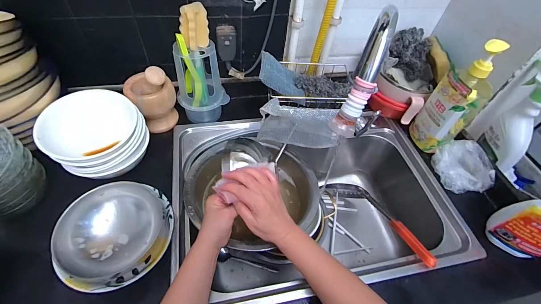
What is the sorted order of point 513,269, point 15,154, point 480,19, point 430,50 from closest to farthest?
point 15,154, point 513,269, point 480,19, point 430,50

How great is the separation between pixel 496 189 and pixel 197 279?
2.095ft

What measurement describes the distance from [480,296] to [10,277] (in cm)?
82.4

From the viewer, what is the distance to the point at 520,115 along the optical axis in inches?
21.54

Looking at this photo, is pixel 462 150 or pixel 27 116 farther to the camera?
pixel 462 150

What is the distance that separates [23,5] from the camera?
1.457 ft

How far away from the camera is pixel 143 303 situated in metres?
0.422

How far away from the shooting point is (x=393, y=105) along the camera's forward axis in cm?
67.5

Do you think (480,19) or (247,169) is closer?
(247,169)

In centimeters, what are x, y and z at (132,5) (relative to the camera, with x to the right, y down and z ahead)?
(-27.3, -29.1, 52.7)

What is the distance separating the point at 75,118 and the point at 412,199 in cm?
79.6

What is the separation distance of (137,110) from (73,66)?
16.9 centimetres

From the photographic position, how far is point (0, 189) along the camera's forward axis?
1.374ft

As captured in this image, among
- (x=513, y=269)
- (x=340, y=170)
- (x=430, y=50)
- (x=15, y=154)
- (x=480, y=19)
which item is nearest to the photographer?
(x=15, y=154)

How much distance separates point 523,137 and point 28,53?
96.7 centimetres

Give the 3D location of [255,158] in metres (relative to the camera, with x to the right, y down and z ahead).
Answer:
(-0.027, 0.012, 0.489)

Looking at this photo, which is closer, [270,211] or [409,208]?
[270,211]

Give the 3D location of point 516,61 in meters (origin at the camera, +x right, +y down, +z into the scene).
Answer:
(0.492, -0.181, 0.533)

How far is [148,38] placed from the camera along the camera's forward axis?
0.577 m

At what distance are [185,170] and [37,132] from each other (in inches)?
10.31

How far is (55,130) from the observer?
0.480m

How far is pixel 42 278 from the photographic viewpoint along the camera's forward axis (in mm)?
440

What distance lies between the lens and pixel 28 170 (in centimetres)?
45.0
